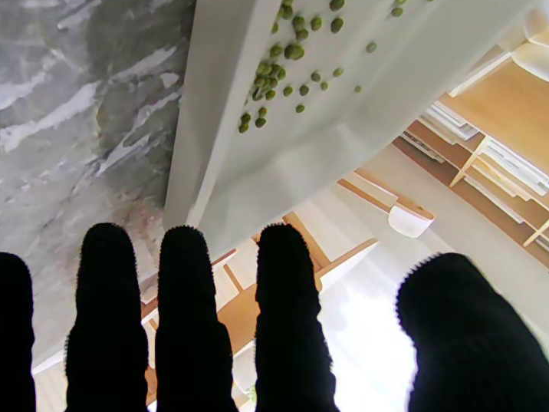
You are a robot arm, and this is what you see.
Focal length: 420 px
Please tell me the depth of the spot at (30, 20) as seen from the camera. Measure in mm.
Estimated at 95 millimetres.
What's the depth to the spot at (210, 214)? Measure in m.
About 0.304 metres.
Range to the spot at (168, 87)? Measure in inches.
6.4 inches.
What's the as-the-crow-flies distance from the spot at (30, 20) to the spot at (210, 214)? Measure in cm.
Looks like 21.5 centimetres.
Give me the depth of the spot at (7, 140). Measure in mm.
Roughly 121 millimetres from the viewpoint.
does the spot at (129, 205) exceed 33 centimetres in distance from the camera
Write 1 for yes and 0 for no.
0
